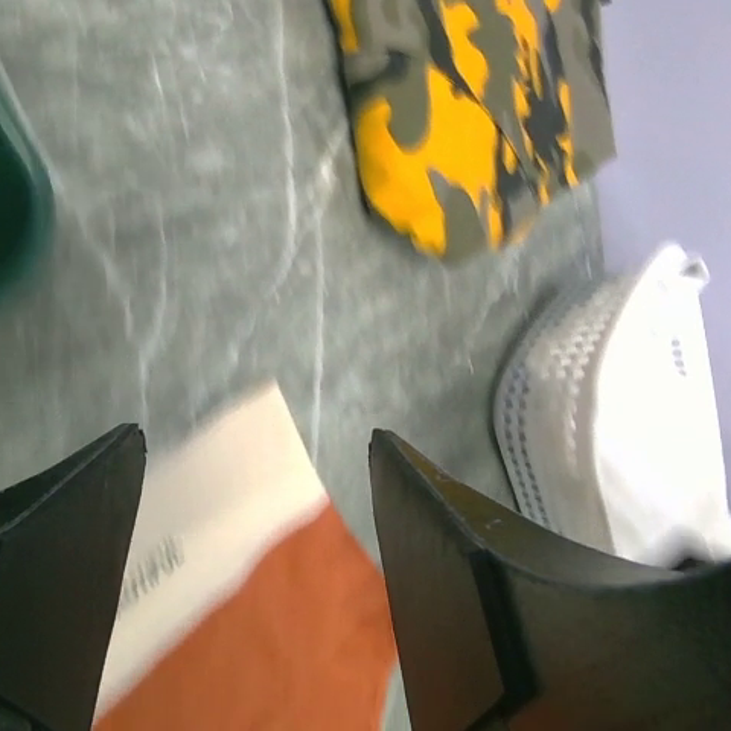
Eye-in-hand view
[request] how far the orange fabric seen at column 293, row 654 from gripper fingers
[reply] That's about 8.7 inches.
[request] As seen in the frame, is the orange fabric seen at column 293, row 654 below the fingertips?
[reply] Yes.
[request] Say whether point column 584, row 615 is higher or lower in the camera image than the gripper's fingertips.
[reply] Point column 584, row 615 is lower in the camera image.
